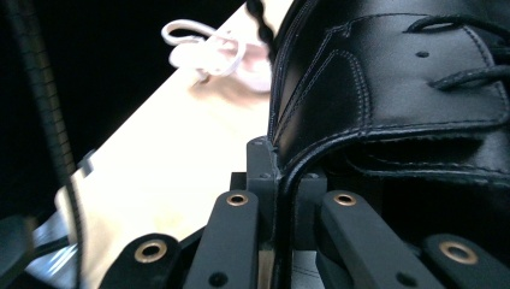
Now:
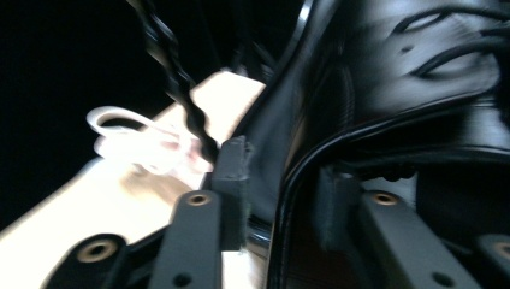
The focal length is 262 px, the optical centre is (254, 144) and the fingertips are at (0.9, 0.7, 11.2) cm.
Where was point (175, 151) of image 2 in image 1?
[233, 56]
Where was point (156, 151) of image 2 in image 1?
[218, 57]
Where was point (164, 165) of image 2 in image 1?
[225, 68]
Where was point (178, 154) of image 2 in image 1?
[236, 59]
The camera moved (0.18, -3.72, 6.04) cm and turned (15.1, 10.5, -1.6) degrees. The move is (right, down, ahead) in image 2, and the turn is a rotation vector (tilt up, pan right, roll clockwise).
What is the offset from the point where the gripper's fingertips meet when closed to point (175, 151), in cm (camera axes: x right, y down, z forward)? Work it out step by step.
In image 1: (233, 56)
Lens distortion: small
Corrected for the turn = (233, 56) rotated by (-15.1, -10.5, 1.6) degrees = (187, 126)
Disparity in y = 126 − 151 = -25 px
Pixels from centre = 126 − 144 = -18 px
Depth = (focal length × move down − pixels from centre × move ahead) ÷ disparity = (262 × (-3.72) − (-18) × 6.04) ÷ (-25) = (-974.64 − (-108.72)) ÷ (-25) = -865.92 ÷ (-25) = 34.6 cm
Right of the camera = (x − centre x) × depth ÷ focal length = (175 − 254) × 34.6 ÷ 262 = -10.4 cm
Down from the camera = (y − centre y) × depth ÷ focal length = (151 − 144) × 34.6 ÷ 262 = 0.9 cm
Offset = (right, down, depth) − fingertips = (-10.4, 0.9, 34.6) − (0.9, 0.7, 11.2) = (-11.3, 0.2, 23.4) cm
Is that point where the fingertips would close? no
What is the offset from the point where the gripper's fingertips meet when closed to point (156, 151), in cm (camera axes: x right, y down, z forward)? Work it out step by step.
In image 1: (218, 57)
Lens distortion: small
Corrected for the turn = (218, 57) rotated by (-15.1, -10.5, 1.6) degrees = (172, 126)
Disparity in y = 126 − 151 = -25 px
Pixels from centre = 126 − 144 = -18 px
Depth = (focal length × move down − pixels from centre × move ahead) ÷ disparity = (262 × (-3.72) − (-18) × 6.04) ÷ (-25) = (-974.64 − (-108.72)) ÷ (-25) = -865.92 ÷ (-25) = 34.6 cm
Right of the camera = (x − centre x) × depth ÷ focal length = (156 − 254) × 34.6 ÷ 262 = -12.9 cm
Down from the camera = (y − centre y) × depth ÷ focal length = (151 − 144) × 34.6 ÷ 262 = 0.9 cm
Offset = (right, down, depth) − fingertips = (-12.9, 0.9, 34.6) − (0.9, 0.7, 11.2) = (-13.8, 0.2, 23.4) cm
Is that point where the fingertips would close? no
